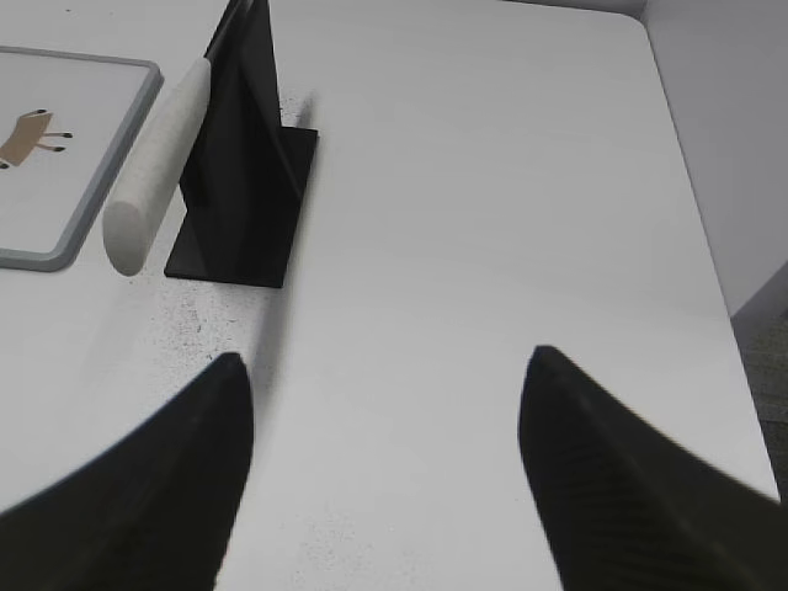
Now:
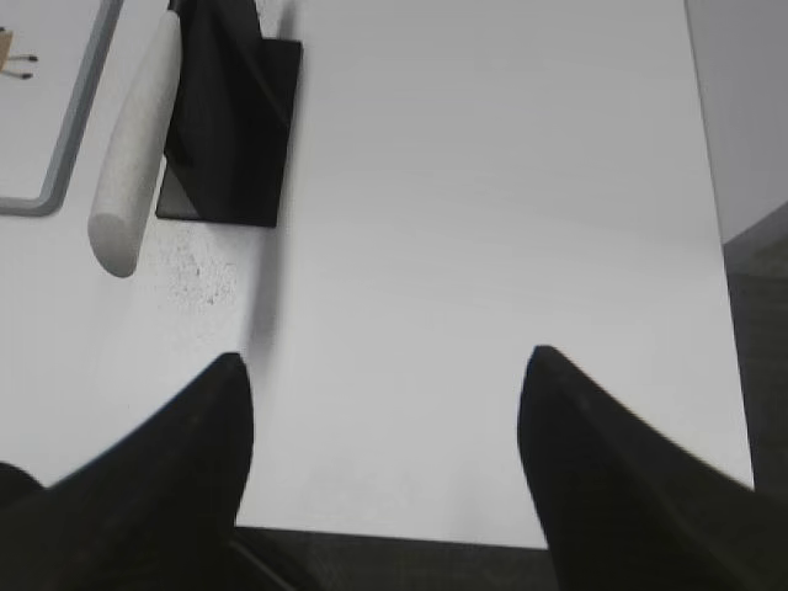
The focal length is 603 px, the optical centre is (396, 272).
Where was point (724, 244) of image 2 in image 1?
[732, 317]
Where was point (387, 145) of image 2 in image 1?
[395, 220]
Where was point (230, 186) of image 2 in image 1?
[241, 246]
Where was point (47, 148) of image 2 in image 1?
[67, 209]
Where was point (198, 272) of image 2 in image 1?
[200, 328]
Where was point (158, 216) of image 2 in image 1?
[167, 274]
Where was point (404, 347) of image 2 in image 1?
[409, 408]
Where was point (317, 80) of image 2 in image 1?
[331, 164]
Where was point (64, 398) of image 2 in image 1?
[41, 447]
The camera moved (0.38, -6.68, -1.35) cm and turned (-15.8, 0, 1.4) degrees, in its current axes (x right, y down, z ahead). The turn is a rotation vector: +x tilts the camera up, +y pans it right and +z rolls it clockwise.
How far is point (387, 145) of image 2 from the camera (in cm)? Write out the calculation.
Same point in image 1: (395, 220)
Lens distortion: small
Corrected for the turn = (395, 220) rotated by (15.8, 0, -1.4) degrees = (391, 44)
Parallax in y = 44 - 145 = -101 px
Pixels from centre = 44 - 272 = -228 px
Depth = (focal length × move down - pixels from centre × move ahead) / parallax = (603 × (-6.68) - (-228) × (-1.35)) / (-101) = (-4028.04 - 307.8) / (-101) = -4335.84 / (-101) = 42.9 cm
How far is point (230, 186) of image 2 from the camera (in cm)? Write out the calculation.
Same point in image 1: (241, 246)
Lens distortion: small
Corrected for the turn = (241, 246) rotated by (15.8, 0, -1.4) degrees = (230, 77)
Parallax in y = 77 - 186 = -109 px
Pixels from centre = 77 - 272 = -195 px
Depth = (focal length × move down - pixels from centre × move ahead) / parallax = (603 × (-6.68) - (-195) × (-1.35)) / (-109) = (-4028.04 - 263.25) / (-109) = -4291.29 / (-109) = 39.4 cm
